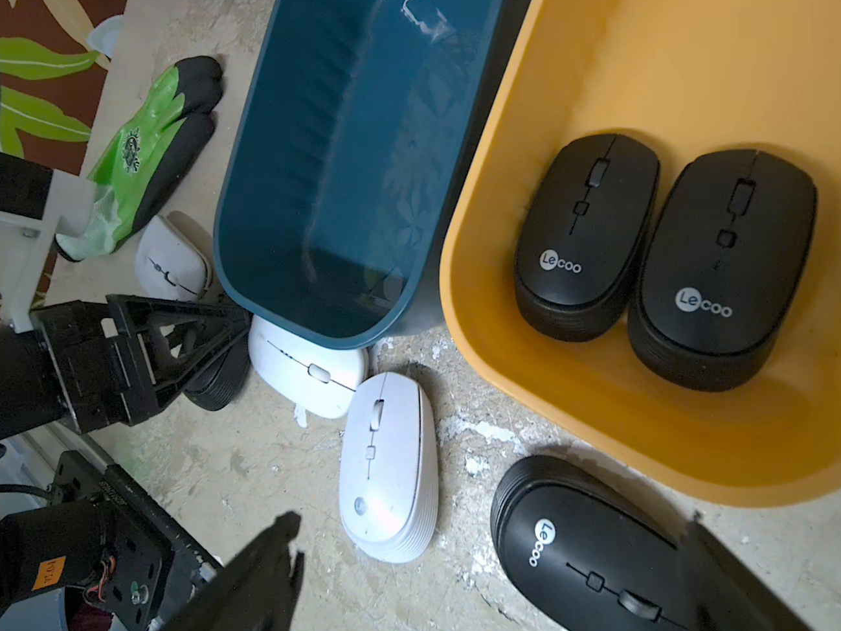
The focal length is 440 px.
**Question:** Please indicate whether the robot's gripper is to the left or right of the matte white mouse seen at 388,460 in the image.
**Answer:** right

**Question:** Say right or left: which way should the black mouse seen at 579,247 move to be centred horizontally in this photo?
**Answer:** left

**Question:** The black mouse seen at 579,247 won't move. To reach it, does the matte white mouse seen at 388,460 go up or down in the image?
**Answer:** up

